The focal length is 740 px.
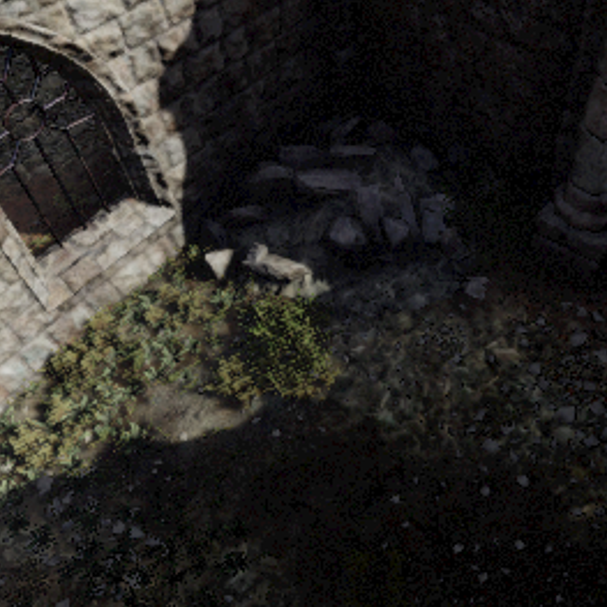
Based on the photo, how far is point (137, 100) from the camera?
904cm

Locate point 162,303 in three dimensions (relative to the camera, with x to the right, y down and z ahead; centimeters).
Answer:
(-178, 2, 1031)

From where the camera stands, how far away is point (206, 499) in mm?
8571

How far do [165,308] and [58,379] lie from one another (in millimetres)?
1560

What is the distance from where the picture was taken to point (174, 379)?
9519 mm

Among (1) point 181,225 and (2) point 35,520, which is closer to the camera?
(2) point 35,520

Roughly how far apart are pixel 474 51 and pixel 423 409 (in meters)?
4.53

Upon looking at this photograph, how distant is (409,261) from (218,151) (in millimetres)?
2993

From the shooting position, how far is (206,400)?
9321 mm

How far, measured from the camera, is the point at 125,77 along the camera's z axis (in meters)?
8.78

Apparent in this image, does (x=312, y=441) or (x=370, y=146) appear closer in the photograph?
(x=312, y=441)

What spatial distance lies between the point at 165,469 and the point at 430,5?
655cm

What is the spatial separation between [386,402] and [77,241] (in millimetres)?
4368

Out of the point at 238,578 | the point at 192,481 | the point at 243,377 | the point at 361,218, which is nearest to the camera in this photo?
the point at 238,578

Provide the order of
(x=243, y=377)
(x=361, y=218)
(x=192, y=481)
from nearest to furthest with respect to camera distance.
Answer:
(x=192, y=481)
(x=243, y=377)
(x=361, y=218)

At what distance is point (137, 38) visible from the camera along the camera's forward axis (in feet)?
28.3

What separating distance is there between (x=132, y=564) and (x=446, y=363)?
4.22m

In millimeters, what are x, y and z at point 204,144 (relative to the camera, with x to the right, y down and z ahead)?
(-1210, -2069, 10128)

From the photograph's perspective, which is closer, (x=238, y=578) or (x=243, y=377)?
(x=238, y=578)

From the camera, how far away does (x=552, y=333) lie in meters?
9.00

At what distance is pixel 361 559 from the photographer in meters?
7.73

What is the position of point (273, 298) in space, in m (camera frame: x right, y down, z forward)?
(-0.33, -0.04, 10.04)

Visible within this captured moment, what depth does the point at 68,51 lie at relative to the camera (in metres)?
8.18
